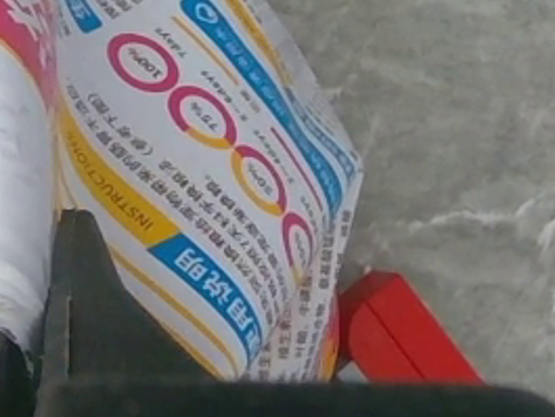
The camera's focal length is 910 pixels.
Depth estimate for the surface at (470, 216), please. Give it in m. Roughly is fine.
0.45

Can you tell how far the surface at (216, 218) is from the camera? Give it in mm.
211

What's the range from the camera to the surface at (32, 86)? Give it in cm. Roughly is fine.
13

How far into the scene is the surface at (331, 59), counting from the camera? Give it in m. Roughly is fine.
0.44

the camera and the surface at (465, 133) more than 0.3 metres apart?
Yes

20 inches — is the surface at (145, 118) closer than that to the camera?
Yes

